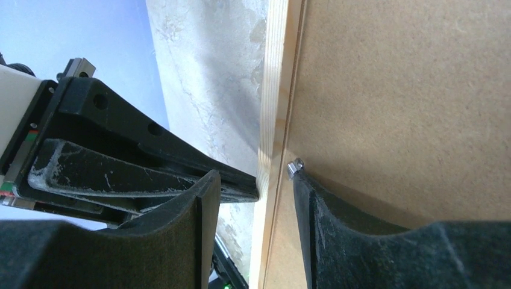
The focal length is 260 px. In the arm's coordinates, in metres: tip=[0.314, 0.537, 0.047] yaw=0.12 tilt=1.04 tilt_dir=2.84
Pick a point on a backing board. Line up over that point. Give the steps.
Backing board: pixel (410, 90)
Going straight down, the gripper lands at: (283, 165)
Error right in the image ≈ 0.060 m
Error up in the image ≈ 0.062 m
Image right, in the arm's axes = (cos(yaw), sin(yaw)) = (cos(0.12), sin(0.12)) = (0.993, 0.120)
Image up, in the arm's axes = (-sin(yaw), cos(yaw)) = (-0.120, 0.993)
Move = error right × image right + error up × image up = 0.060 × (0.993, 0.120) + 0.062 × (-0.120, 0.993) = (0.052, 0.069) m
Target = tip + move = (0.314, 0.537) + (0.052, 0.069) = (0.366, 0.606) m
Length of the move = √(0.052² + 0.069²) = 0.086 m
Lined up before the move (within 0.02 m)? 0.086 ≥ 0.02, so no
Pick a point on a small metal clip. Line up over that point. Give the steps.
Small metal clip: pixel (295, 167)
Going straight down, the gripper lands at: (283, 165)
Error right in the image ≈ 0.010 m
Error up in the image ≈ 0.004 m
Image right, in the arm's axes = (cos(yaw), sin(yaw)) = (cos(0.12), sin(0.12)) = (0.993, 0.120)
Image up, in the arm's axes = (-sin(yaw), cos(yaw)) = (-0.120, 0.993)
Move = error right × image right + error up × image up = 0.010 × (0.993, 0.120) + 0.004 × (-0.120, 0.993) = (0.009, 0.005) m
Target = tip + move = (0.314, 0.537) + (0.009, 0.005) = (0.323, 0.542) m
Length of the move = √(0.009² + 0.005²) = 0.010 m
Lined up before the move (within 0.02 m)? 0.010 < 0.02, so yes
